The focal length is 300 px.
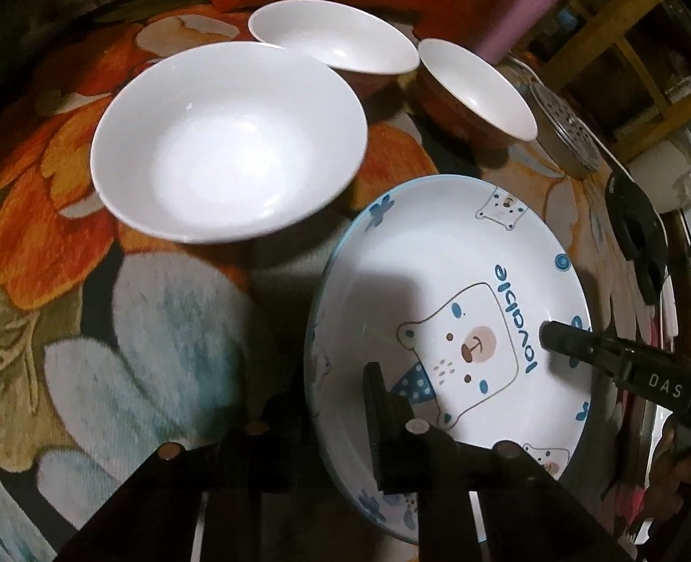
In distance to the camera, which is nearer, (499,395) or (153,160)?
(153,160)

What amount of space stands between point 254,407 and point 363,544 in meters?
0.097

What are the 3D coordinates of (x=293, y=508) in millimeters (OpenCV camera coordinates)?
(-24, 107, 109)

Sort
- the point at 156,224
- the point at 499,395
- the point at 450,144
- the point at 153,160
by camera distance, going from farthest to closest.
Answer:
the point at 450,144 > the point at 499,395 > the point at 153,160 > the point at 156,224

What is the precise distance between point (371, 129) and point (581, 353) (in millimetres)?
194

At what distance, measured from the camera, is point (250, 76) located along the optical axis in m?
0.119

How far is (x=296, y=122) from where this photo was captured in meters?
0.125

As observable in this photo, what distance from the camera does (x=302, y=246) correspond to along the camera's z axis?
14.5 centimetres

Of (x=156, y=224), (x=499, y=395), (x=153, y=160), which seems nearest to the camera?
(x=156, y=224)

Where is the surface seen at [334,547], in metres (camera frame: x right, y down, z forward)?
(-0.005, 0.135, 0.107)

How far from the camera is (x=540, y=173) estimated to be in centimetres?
24.3

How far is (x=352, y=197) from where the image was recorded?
16.2cm

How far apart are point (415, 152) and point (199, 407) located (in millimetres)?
197

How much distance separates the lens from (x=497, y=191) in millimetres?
145

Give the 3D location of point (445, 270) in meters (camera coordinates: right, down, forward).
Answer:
(0.054, -0.006, 0.155)

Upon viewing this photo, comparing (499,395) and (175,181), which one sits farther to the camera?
(499,395)

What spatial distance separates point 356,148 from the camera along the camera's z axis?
4.27 inches

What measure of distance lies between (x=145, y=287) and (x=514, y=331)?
0.671 ft

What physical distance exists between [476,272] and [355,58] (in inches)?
6.69

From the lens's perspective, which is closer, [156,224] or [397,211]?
[156,224]

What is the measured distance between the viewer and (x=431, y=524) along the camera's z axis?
0.040 metres

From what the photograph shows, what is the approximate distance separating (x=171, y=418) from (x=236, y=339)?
0.048 meters

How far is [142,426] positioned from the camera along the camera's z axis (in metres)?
0.099
